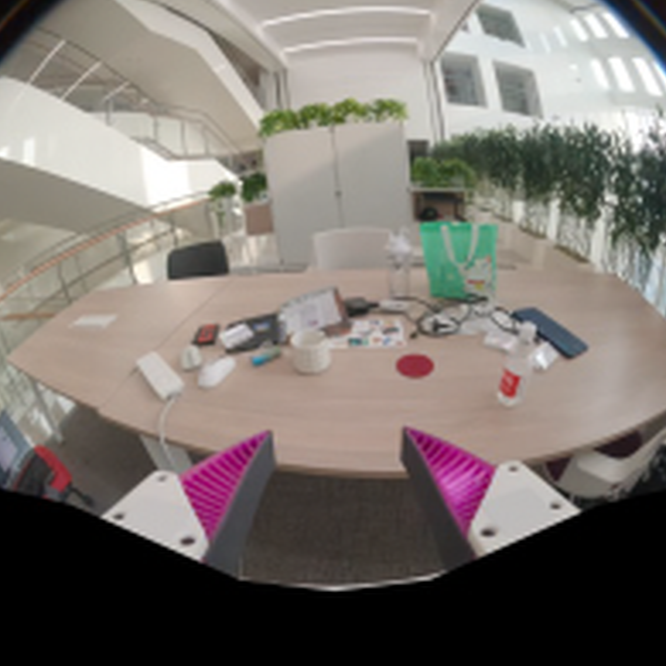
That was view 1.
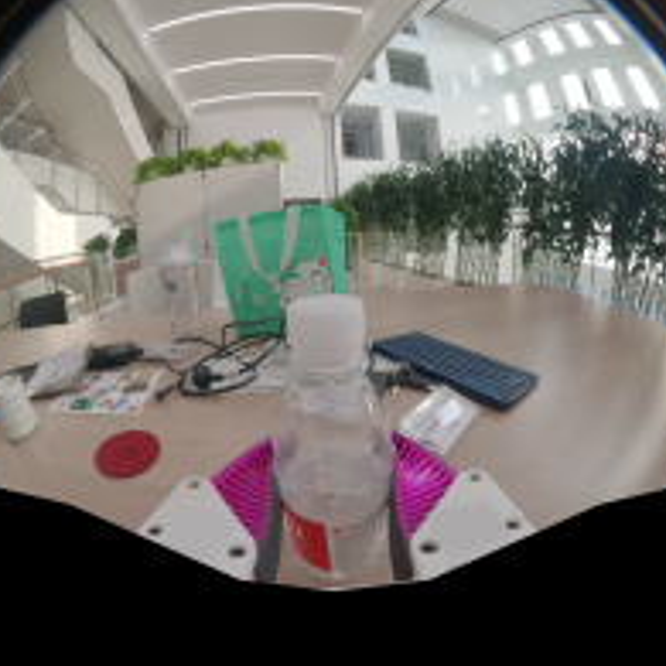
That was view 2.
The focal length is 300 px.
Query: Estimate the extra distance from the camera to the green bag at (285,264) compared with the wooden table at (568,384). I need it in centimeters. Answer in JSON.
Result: {"estimate_cm": 22.0}
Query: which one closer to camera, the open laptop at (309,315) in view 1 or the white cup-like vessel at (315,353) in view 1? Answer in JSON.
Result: {"estimate": "white cup-like vessel"}
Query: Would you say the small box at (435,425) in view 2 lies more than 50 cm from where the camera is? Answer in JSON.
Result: {"estimate": false}
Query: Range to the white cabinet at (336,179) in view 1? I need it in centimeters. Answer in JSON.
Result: {"estimate_cm": 280.1}
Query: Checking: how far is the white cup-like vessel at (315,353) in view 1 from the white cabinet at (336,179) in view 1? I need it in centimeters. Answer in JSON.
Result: {"estimate_cm": 268.5}
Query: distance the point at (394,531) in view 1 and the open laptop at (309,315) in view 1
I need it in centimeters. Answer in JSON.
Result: {"estimate_cm": 105.8}
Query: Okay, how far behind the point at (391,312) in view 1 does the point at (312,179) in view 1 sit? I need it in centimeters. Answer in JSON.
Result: {"estimate_cm": 190.3}
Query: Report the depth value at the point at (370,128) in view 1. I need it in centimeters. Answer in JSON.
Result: {"estimate_cm": 246.3}
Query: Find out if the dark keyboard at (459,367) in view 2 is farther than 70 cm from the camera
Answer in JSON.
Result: {"estimate": false}
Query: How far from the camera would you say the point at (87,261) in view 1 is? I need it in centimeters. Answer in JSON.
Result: {"estimate_cm": 252.5}
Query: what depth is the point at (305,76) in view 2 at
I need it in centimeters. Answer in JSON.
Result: {"estimate_cm": 464.3}
